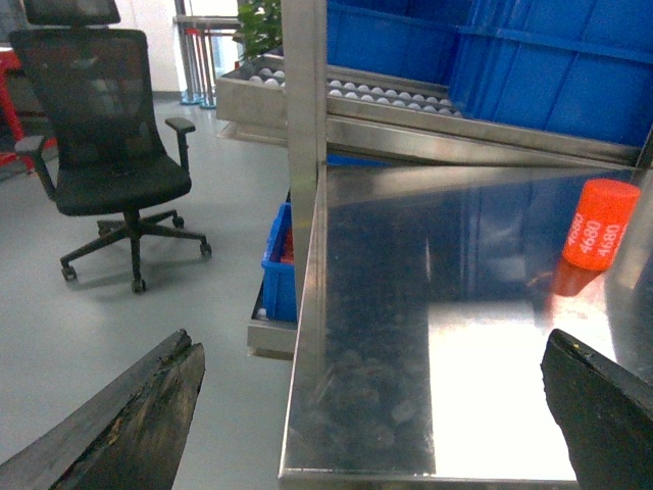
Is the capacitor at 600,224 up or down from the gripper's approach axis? down
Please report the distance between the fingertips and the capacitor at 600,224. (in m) about 0.399 m
